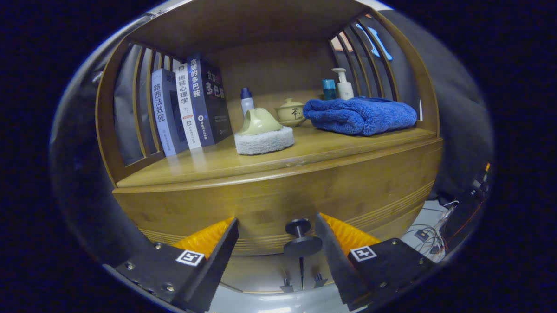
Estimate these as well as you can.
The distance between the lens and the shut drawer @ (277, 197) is 139 millimetres.
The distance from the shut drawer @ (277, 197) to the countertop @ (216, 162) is 86 millimetres.
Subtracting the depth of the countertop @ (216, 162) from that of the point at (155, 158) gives 84 millimetres.
